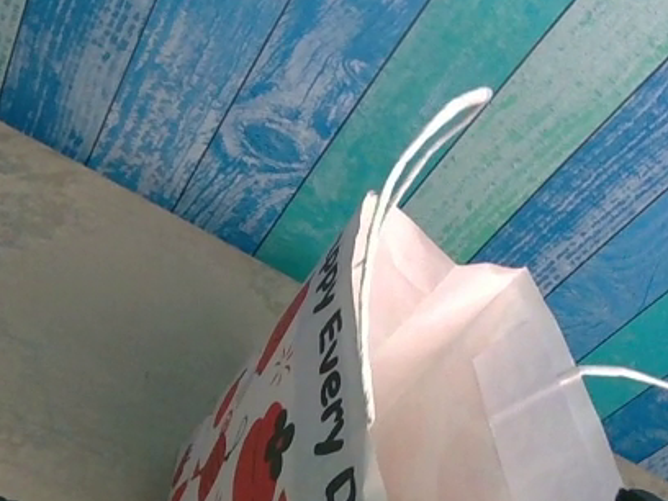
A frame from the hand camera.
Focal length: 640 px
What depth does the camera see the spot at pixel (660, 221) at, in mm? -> Approximately 629 mm.
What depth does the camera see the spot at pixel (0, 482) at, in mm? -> Approximately 372 mm.
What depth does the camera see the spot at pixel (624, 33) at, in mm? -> Approximately 538 mm.
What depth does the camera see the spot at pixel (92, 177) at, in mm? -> Approximately 610 mm.
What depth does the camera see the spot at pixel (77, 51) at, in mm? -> Approximately 573 mm.
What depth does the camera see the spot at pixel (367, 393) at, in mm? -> Approximately 208 mm.
